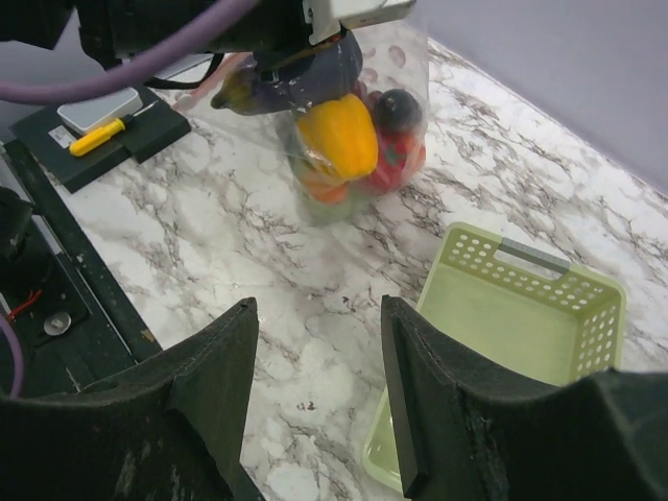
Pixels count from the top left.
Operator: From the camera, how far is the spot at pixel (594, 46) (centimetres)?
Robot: 60.4 centimetres
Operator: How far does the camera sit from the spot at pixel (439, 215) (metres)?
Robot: 0.594 metres
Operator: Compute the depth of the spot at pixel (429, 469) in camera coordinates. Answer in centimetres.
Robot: 8.0 centimetres
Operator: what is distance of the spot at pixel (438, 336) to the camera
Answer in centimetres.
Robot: 10.2 centimetres
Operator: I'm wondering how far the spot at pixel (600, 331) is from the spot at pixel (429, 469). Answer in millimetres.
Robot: 473 millimetres
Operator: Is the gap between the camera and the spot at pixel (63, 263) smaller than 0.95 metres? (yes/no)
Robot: yes
